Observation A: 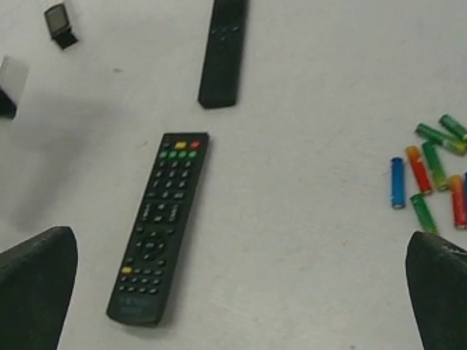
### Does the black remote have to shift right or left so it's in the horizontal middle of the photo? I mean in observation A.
right

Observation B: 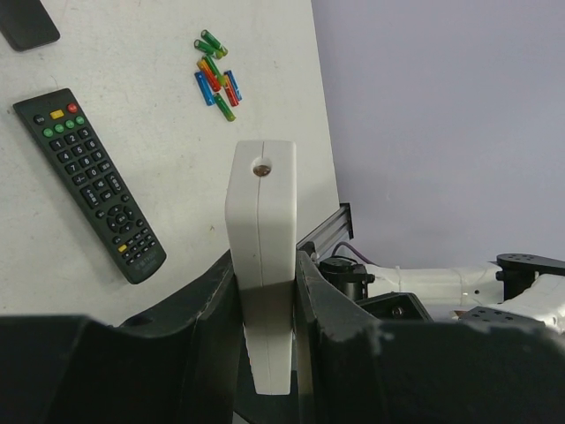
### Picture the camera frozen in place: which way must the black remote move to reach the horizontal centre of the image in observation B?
right

